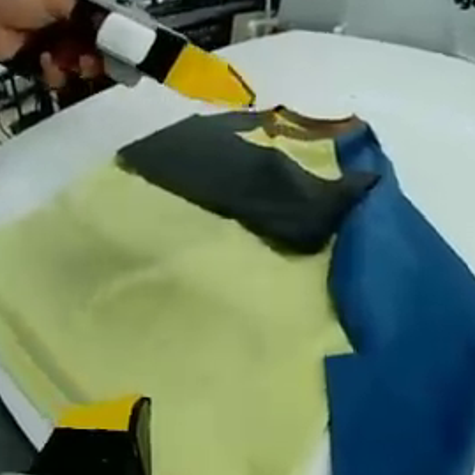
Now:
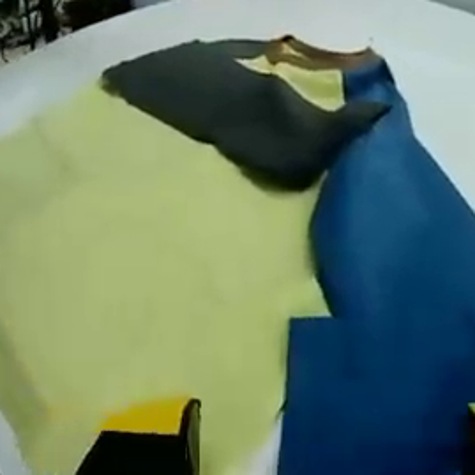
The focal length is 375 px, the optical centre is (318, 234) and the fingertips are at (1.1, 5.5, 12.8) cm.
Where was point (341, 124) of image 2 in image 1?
[341, 195]
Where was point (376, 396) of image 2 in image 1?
[399, 407]
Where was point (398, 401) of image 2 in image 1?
[416, 408]
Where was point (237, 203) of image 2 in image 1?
[262, 268]
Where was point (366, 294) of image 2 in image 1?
[381, 332]
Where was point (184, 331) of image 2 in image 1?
[240, 375]
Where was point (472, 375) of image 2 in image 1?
[470, 382]
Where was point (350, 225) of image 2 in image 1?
[360, 279]
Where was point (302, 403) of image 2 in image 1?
[344, 419]
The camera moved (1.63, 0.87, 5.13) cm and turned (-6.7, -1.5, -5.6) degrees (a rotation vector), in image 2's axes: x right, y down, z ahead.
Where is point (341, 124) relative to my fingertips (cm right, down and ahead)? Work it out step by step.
In image 1: (341, 195)
Lens distortion: too large to triangulate
Estimated depth ≈ 23.9 cm
Right of the camera ≈ 1.5 cm
Down from the camera ≈ -7.3 cm
From the fingertips = (right, down, depth) - fingertips = (1.5, -7.3, 23.9) - (1.1, 5.5, 12.8) = (0.4, -12.8, 11.1) cm
Between the fingers? no
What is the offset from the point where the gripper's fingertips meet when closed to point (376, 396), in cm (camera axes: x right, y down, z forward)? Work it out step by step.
In image 1: (399, 407)
Lens distortion: too large to triangulate
Estimated depth ≈ 14.6 cm
Right of the camera ≈ 2.4 cm
Down from the camera ≈ 6.8 cm
From the fingertips = (right, down, depth) - fingertips = (2.4, 6.8, 14.6) - (1.1, 5.5, 12.8) = (1.3, 1.3, 1.8) cm
Between the fingers? no
